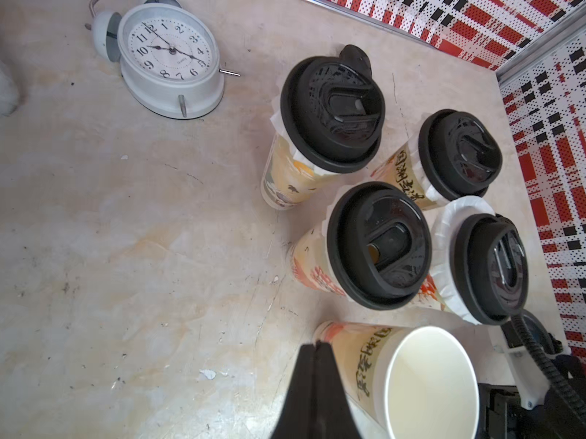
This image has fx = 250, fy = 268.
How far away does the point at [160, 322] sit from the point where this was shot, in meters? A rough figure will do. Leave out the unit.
0.28
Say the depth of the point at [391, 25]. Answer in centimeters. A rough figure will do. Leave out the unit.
54
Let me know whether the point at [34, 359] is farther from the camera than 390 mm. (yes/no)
No
